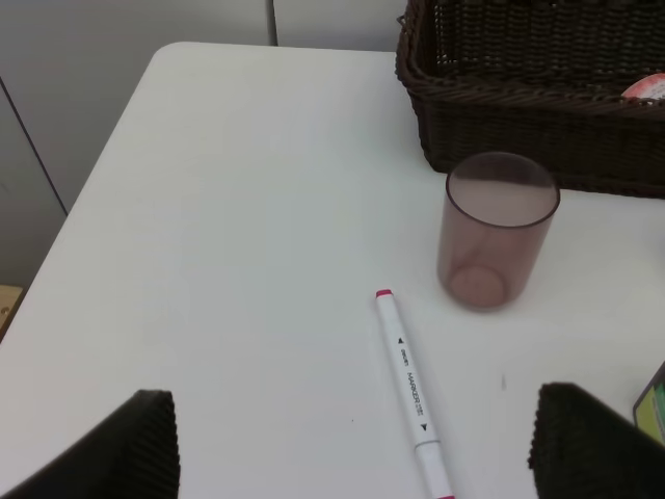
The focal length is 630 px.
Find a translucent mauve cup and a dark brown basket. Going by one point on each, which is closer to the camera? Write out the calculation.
Translucent mauve cup: at (498, 230), depth ≈ 34.1 cm
Dark brown basket: at (520, 125), depth ≈ 43.1 cm
Compare the depths: 34.1 < 43.1
Answer: translucent mauve cup
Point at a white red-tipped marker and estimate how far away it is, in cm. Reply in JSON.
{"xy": [415, 390], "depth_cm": 35.9}
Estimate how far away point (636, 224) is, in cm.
45.1
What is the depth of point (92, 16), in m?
0.65
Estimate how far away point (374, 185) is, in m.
0.48
